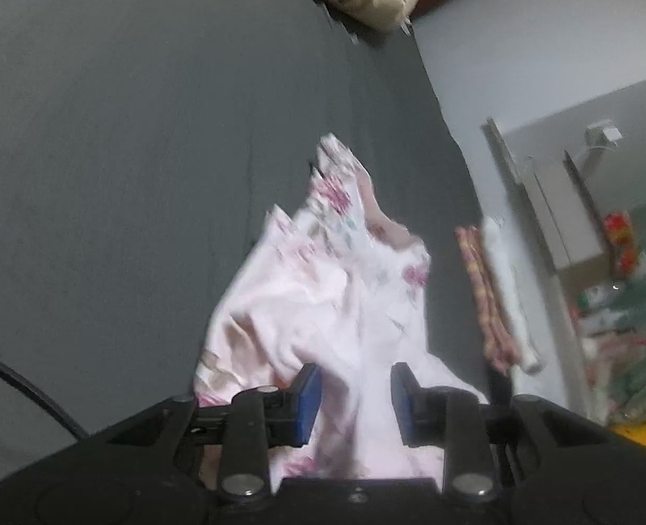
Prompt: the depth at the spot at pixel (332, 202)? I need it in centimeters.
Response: Estimated at 28.6 centimeters.

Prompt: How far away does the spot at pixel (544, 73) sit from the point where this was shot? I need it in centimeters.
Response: 106.9 centimeters.

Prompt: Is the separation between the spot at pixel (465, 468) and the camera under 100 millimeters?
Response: yep

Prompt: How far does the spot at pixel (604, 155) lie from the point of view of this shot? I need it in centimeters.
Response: Close to 106.1 centimeters.

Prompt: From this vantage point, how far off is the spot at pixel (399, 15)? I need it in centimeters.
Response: 69.4 centimeters from the camera.

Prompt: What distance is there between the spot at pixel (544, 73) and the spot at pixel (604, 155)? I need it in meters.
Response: They're about 0.355 meters apart.

